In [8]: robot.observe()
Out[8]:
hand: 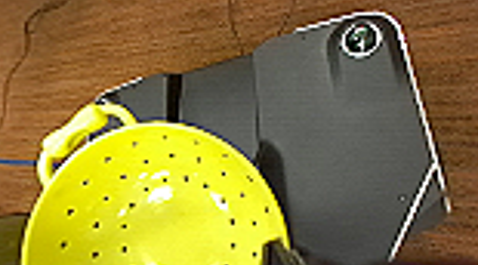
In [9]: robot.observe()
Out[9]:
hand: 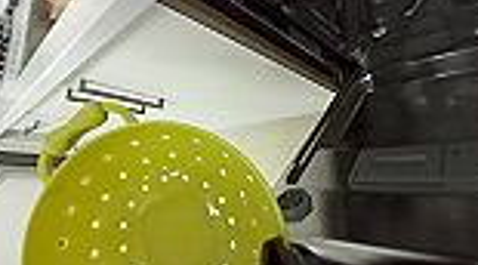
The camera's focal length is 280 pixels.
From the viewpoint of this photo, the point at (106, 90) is 78 centimeters away.
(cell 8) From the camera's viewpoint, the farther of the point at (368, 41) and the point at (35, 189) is the point at (35, 189).
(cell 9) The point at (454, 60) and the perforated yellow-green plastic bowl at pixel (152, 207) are 61 centimeters apart.
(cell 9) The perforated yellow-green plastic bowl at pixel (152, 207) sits 18 centimeters from the camera.
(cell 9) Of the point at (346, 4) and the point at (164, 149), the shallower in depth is the point at (164, 149).
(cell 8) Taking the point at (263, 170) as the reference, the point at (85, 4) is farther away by 54 centimeters.
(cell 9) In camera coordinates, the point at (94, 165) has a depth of 17 centimeters.
